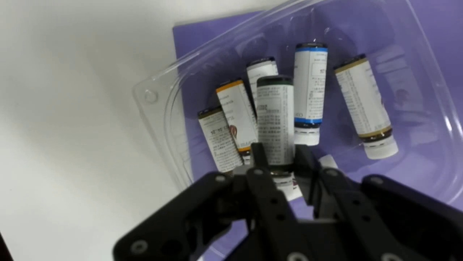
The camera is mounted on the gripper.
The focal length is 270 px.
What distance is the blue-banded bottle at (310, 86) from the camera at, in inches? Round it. Estimated at 8 inches.
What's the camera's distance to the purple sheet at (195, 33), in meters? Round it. About 0.24 meters.
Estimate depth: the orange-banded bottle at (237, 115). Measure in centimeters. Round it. 21 centimeters or so.
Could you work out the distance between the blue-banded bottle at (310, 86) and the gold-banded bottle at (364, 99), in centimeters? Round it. It's about 4 centimeters.
